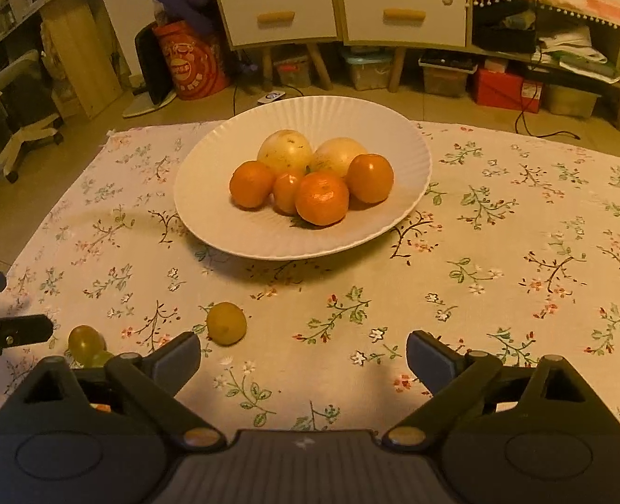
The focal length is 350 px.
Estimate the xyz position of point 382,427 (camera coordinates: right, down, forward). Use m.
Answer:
(0.040, 0.096, 0.171)

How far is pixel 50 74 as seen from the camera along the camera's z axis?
119.3 centimetres

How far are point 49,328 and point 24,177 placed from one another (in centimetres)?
166.6

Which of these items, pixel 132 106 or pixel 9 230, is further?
pixel 132 106

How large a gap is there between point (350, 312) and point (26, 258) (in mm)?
370

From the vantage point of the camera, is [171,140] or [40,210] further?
[40,210]

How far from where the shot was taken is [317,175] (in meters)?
0.24

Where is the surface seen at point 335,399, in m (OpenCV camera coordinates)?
(0.015, 0.084, 0.186)

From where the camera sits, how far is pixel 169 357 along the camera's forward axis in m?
0.10

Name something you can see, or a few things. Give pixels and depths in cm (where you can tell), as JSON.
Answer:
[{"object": "white ribbed plate", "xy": [212, 205], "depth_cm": 27.2}, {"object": "small brownish-yellow fruit", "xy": [225, 322], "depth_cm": 21.2}, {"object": "flowered cloth", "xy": [516, 237], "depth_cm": 23.9}, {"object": "office chair", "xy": [2, 96]}]

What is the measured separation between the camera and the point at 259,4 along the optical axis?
887mm

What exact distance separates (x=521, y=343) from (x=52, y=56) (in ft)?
6.24

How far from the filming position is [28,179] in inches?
47.55

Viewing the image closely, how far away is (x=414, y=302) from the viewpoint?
218 millimetres

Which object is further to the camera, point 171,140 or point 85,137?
point 85,137

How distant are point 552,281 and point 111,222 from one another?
1.306 feet

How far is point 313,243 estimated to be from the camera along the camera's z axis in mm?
224

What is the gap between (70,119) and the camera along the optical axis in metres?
1.45
